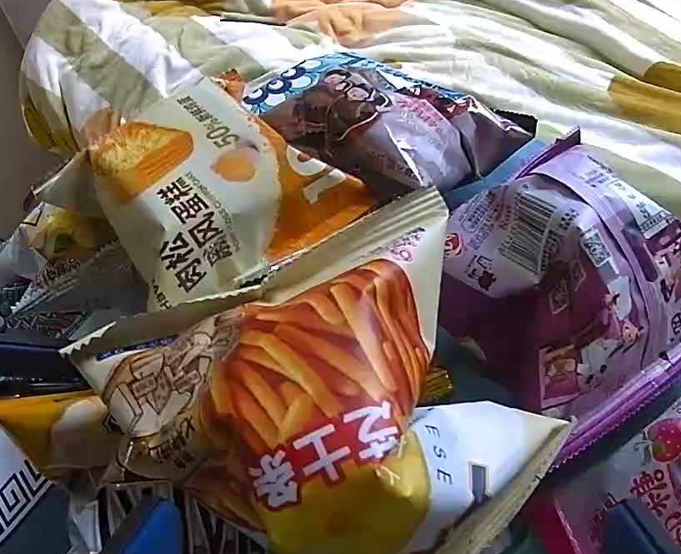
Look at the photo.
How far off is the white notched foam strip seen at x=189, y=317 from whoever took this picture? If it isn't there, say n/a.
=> n/a
